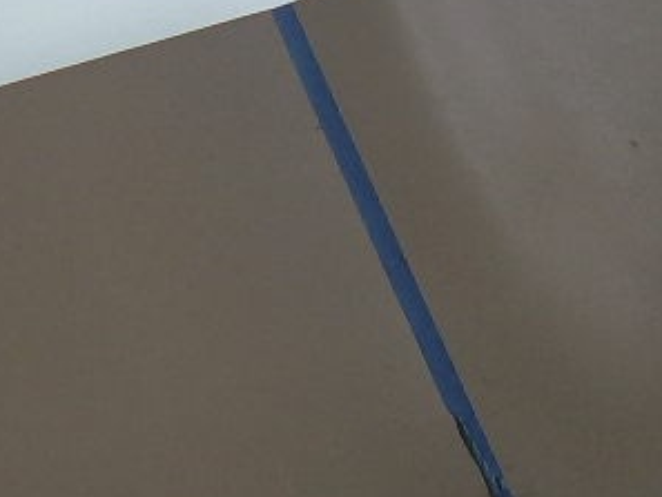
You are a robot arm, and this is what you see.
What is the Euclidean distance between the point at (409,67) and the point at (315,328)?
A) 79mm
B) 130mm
B
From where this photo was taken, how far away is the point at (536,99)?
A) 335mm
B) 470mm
B
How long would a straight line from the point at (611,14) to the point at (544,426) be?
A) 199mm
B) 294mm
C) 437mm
A
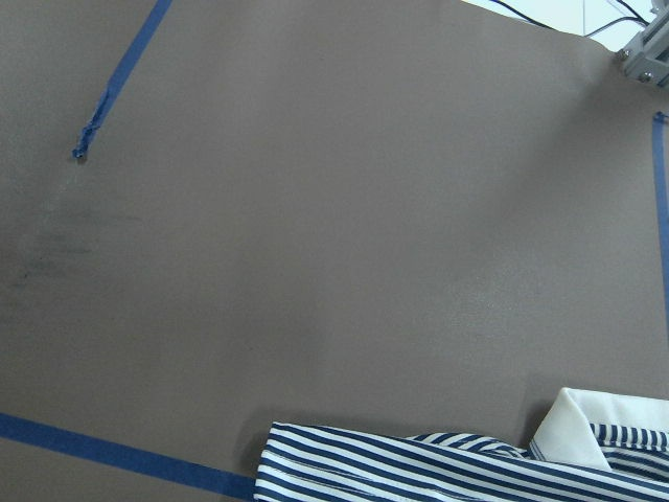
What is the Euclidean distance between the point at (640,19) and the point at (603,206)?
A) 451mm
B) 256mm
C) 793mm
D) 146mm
A
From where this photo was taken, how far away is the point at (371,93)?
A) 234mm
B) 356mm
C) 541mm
B
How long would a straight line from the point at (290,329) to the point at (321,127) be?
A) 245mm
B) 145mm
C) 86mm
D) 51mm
B
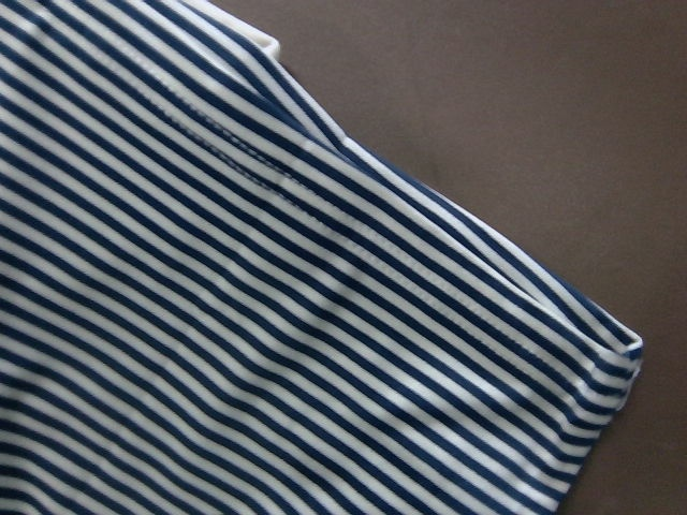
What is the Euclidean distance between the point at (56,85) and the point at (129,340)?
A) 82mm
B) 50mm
A
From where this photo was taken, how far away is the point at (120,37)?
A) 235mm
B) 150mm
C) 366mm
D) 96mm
B
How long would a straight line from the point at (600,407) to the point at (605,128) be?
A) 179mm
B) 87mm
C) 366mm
B
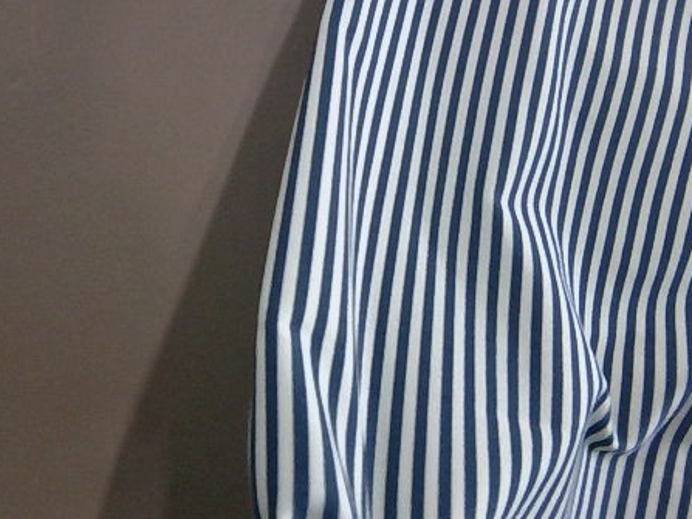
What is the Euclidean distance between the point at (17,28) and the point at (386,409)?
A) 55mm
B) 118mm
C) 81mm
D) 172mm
D
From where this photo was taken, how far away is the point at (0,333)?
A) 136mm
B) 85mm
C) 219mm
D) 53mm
C
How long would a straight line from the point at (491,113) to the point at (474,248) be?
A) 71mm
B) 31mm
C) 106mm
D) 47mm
D
